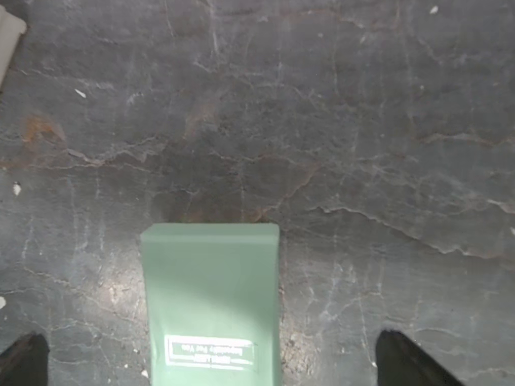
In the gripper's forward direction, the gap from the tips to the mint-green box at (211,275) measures 2.5 cm.
